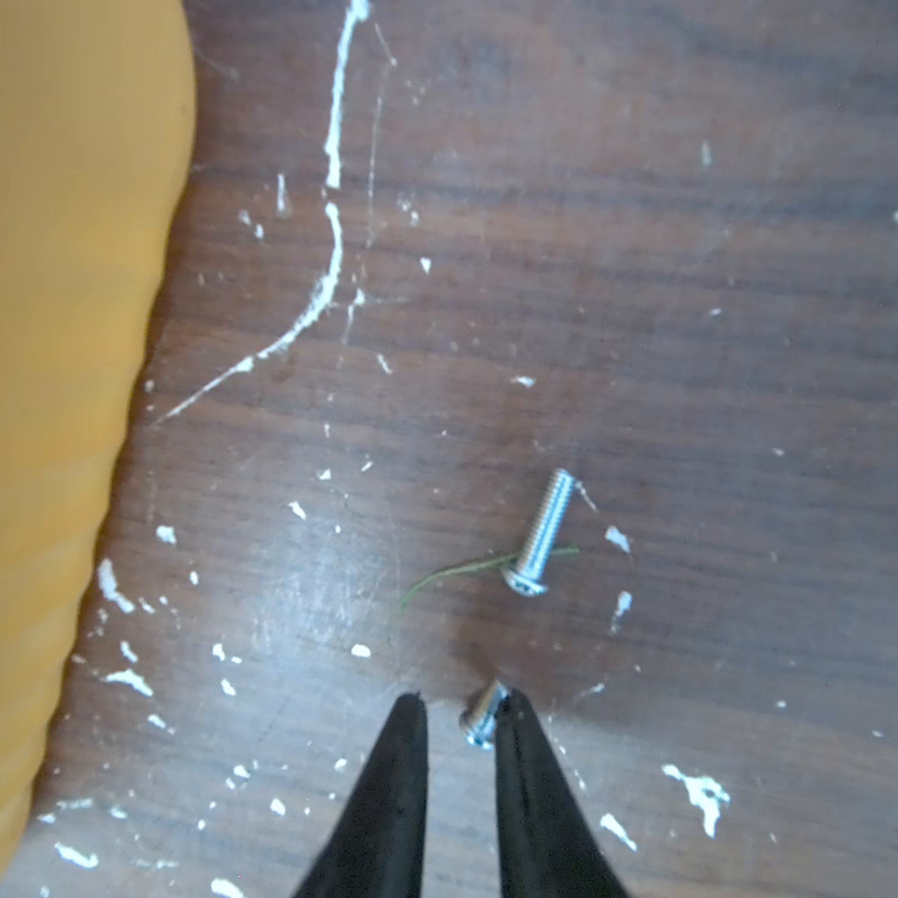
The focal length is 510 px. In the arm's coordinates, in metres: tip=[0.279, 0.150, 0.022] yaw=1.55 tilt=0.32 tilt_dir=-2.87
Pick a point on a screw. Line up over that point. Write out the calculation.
Screw: at (520, 575)
Going straight down, the gripper lands at: (461, 681)
Offset right in the image ~ 0.012 m
Offset up in the image ~ 0.026 m
Image right, in the arm's axes = (cos(yaw), sin(yaw)) = (cos(1.55), sin(1.55)) = (0.021, 1.000)
Image up, in the arm's axes = (-sin(yaw), cos(yaw)) = (-1.000, 0.021)
Move = offset right * image right + offset up * image up = 0.012 * (0.021, 1.000) + 0.026 * (-1.000, 0.021) = (-0.026, 0.013) m
New position = tip + move = (0.279, 0.150) + (-0.026, 0.013) = (0.253, 0.163) m
Distance to move = sqrt((-0.026)**2 + 0.013**2) = 0.029 m
Lined up before the move (within 0.02 m)? 0.029 >= 0.02, so no
